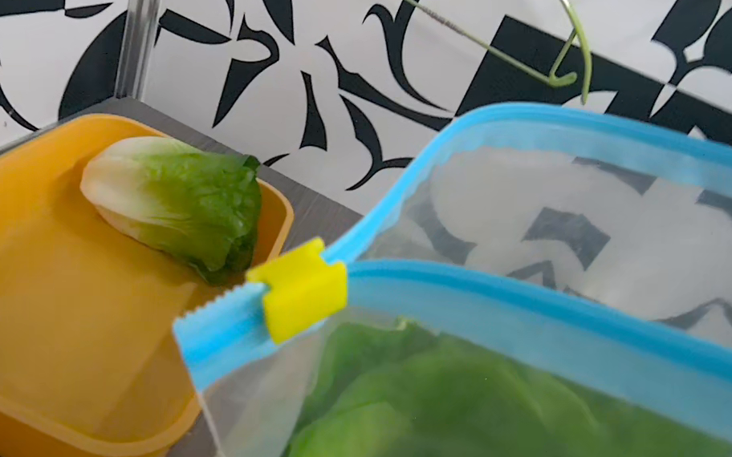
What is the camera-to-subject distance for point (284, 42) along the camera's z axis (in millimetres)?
752

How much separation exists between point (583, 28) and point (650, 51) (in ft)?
0.264

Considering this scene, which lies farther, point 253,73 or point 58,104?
point 253,73

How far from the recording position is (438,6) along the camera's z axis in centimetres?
71.1

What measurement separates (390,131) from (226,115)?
251mm

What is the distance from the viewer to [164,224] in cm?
45.6

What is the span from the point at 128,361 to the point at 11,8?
377 mm

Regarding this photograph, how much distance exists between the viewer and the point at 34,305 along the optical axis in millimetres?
392

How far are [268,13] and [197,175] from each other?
1.218ft

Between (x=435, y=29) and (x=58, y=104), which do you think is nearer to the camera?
(x=58, y=104)

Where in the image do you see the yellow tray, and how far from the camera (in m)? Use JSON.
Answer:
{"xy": [23, 333], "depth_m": 0.370}

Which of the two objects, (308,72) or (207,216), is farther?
(308,72)

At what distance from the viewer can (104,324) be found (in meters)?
0.413

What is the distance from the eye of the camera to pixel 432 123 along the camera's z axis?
0.776 metres

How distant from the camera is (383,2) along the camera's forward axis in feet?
2.348

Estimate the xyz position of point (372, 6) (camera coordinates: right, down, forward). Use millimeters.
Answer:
(3, -276, 720)

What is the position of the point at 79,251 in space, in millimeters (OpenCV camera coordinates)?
(-266, 20, 459)

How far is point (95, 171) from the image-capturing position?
468 mm
